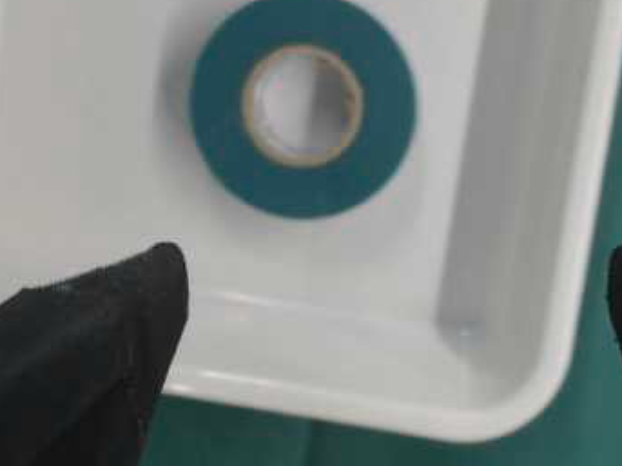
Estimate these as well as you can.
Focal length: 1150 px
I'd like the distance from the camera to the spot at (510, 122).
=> Looks like 0.367m.
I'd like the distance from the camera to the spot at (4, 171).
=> Looks like 0.389m.
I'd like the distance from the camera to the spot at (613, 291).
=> Looks like 0.159m.
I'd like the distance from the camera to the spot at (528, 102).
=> Looks like 0.362m.
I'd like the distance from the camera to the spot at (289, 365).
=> Looks like 0.359m.
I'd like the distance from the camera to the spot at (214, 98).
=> Looks like 0.359m.
